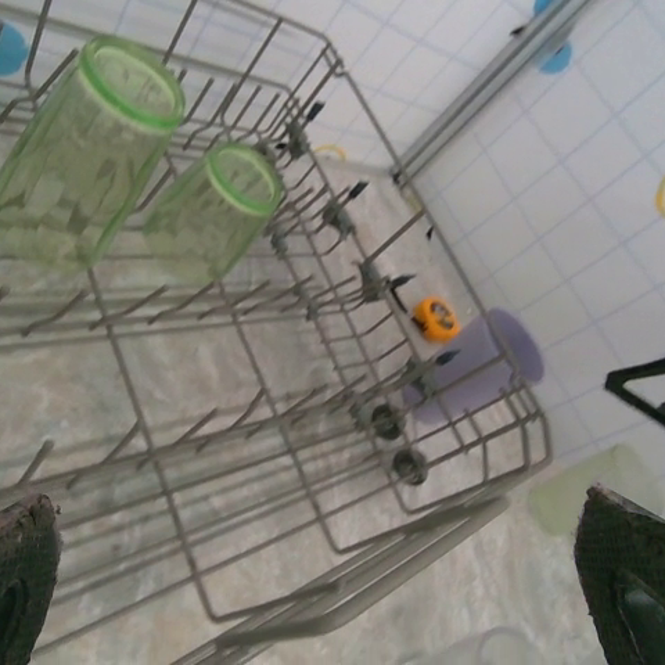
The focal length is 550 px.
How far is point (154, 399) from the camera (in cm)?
41.3
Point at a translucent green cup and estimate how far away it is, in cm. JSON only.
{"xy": [74, 173], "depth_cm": 31.1}
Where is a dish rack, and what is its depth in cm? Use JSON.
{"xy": [262, 509], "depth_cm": 41.9}
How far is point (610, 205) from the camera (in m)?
0.708
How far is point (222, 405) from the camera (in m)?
0.447
